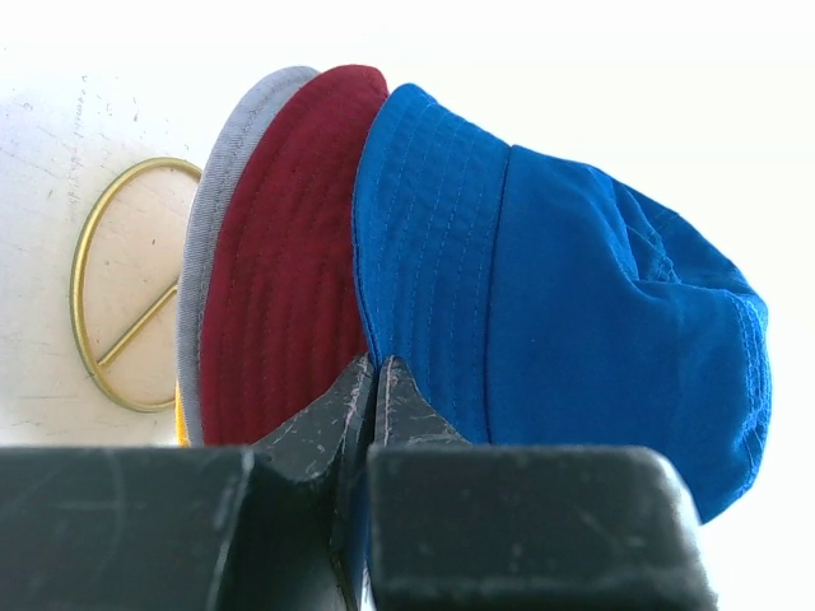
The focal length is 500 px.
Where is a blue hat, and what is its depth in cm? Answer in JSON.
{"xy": [555, 308], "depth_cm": 17.6}
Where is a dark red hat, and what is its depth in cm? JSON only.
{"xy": [282, 330], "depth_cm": 15.4}
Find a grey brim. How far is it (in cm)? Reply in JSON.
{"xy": [250, 120], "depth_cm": 16.8}
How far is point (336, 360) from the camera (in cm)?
15.3
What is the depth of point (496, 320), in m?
0.172
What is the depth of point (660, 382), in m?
0.169
